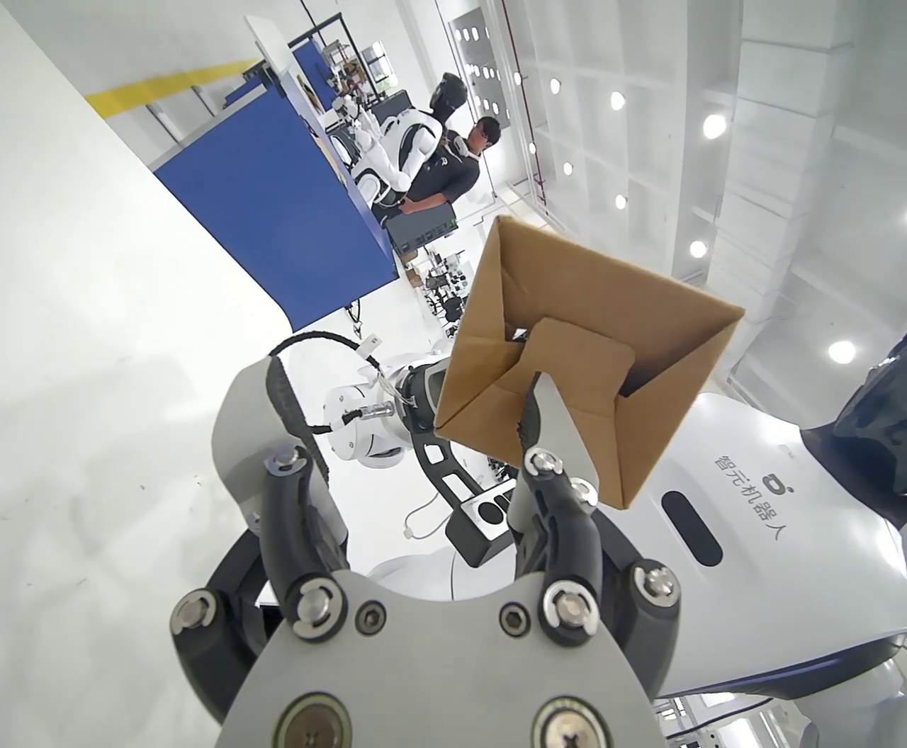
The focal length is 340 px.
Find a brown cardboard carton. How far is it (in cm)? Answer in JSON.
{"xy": [628, 343], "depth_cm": 12.5}
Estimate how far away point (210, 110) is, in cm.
205.1
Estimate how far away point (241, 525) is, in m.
0.349
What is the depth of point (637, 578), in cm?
7.0
